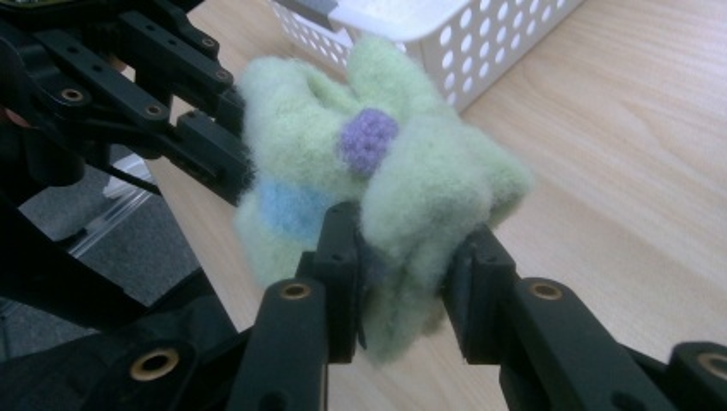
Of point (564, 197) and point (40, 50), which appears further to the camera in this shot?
point (564, 197)

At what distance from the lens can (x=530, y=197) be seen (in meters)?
0.203

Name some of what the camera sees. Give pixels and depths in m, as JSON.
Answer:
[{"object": "green cloth", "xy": [386, 172], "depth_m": 0.083}]

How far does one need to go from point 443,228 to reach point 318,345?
37mm

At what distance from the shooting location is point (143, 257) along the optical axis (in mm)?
1103

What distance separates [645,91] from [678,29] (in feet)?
0.169

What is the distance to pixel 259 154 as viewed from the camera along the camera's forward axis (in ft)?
0.321

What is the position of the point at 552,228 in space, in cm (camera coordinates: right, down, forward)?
(9.8, 1.2, 19.2)

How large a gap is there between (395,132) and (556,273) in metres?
0.134

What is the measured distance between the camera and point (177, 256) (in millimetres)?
1062

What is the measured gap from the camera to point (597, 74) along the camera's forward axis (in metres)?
0.227

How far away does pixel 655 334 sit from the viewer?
0.158 meters

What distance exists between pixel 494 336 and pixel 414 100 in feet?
0.199

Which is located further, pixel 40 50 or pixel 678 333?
pixel 678 333

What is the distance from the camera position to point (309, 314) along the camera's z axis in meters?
0.061

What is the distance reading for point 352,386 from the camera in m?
0.186

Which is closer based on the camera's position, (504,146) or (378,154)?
(378,154)

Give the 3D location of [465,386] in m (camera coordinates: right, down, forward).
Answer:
(0.047, 0.083, 0.170)
